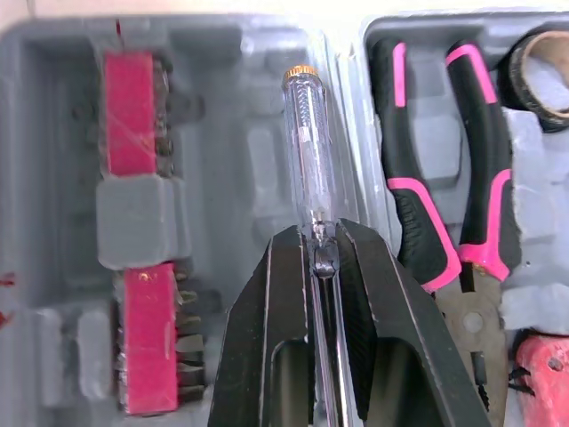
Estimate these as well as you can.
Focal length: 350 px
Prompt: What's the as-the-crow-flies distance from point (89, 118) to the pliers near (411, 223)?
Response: ~124 millimetres.

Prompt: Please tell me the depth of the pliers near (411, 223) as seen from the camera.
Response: ~127 millimetres.

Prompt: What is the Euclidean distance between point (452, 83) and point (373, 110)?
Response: ~37 millimetres.

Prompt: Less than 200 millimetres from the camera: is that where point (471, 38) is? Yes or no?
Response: Yes.

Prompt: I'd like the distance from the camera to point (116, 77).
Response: ~121 millimetres.

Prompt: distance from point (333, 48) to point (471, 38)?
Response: ~59 millimetres.

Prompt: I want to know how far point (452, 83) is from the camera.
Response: ~138 millimetres.

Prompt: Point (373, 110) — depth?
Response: ~130 millimetres.

